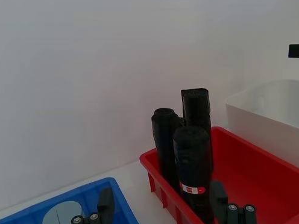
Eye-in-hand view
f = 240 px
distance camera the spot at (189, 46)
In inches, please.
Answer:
19.6
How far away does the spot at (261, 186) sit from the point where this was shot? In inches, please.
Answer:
15.1
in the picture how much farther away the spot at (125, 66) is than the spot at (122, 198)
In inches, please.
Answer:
5.0
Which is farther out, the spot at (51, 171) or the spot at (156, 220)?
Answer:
spot at (51, 171)
